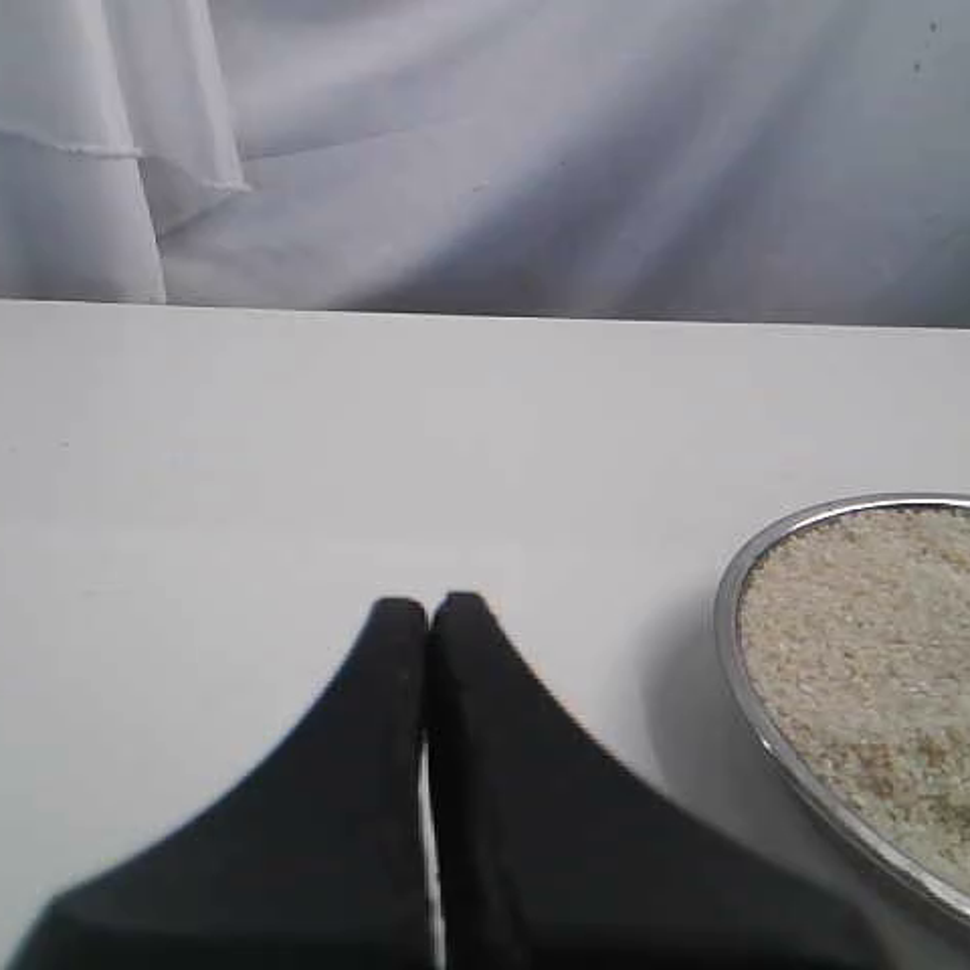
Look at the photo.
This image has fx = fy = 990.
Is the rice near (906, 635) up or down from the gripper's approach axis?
For pointing at the rice near (906, 635), the required vertical shift in the gripper's frame is down.
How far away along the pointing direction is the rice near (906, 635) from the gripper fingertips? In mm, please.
The gripper's remaining advance to be level with the rice near (906, 635) is 229 mm.
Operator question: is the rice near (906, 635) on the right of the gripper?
Yes.
